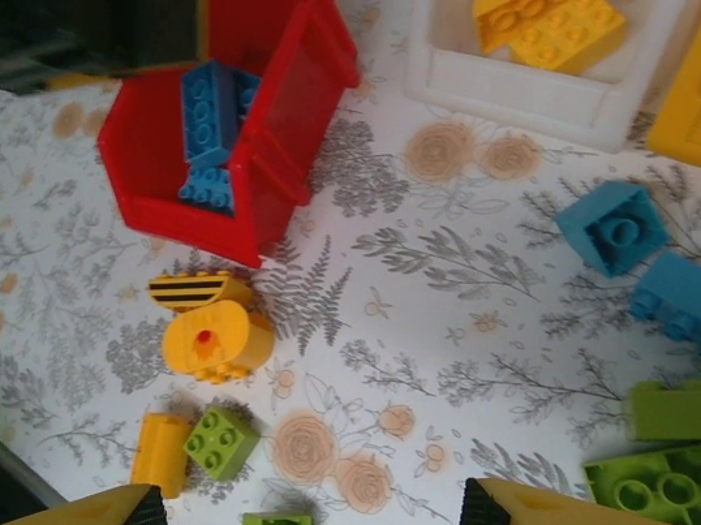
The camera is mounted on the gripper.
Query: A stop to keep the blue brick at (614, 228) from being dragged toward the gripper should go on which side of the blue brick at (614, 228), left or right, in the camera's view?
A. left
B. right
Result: A
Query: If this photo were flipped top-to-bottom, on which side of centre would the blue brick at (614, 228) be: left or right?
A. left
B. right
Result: B
